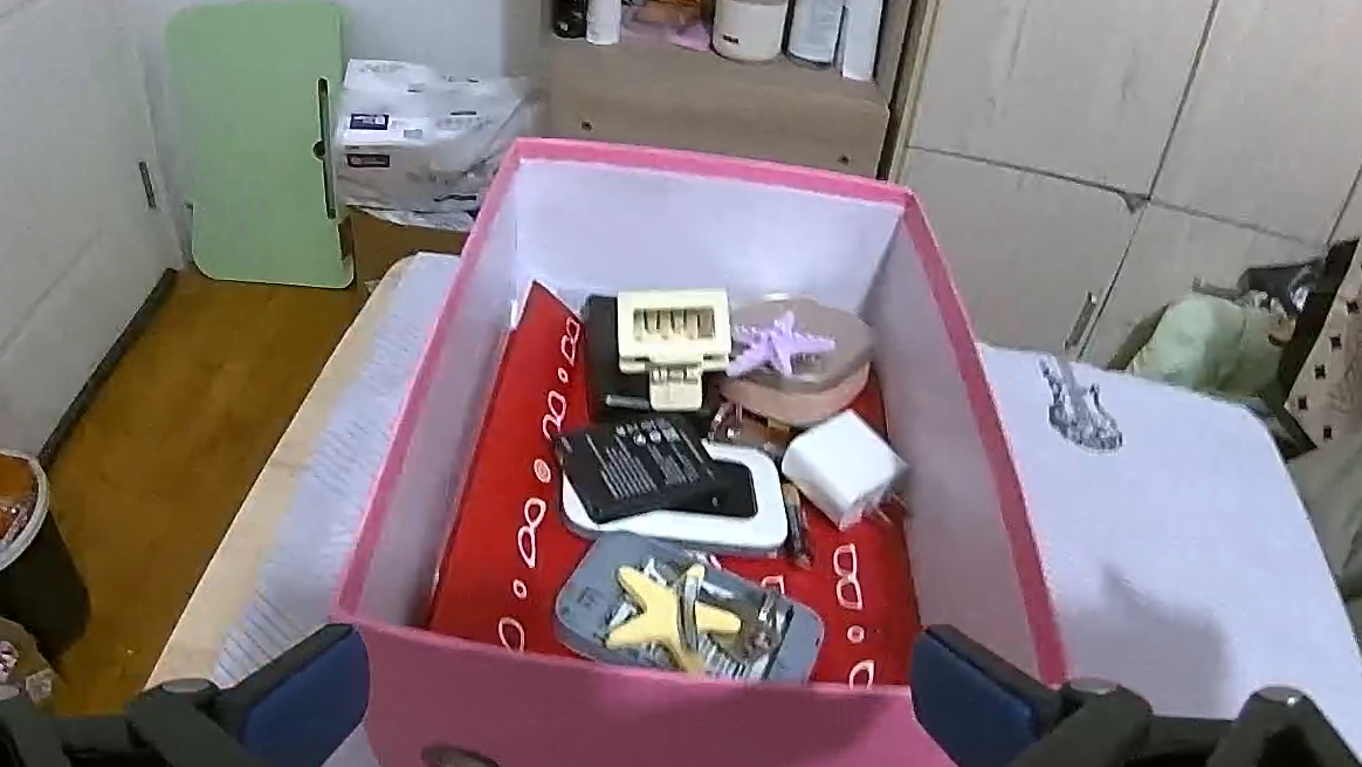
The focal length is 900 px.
The range from the camera to the white table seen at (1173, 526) is 16.9 in.
Edge to edge, the white charger spans 1.9 in.
Ranking the grey tin and the white charger by depth, the farther comes out as the white charger.
The distance of the purple star clip seen at (783, 344) from the white charger seen at (843, 468) is about 2.7 in.
In the comparison between the purple star clip and the pink box, the closer to the camera is the pink box.
From where the picture was taken, the black battery is about 15.0 in away.
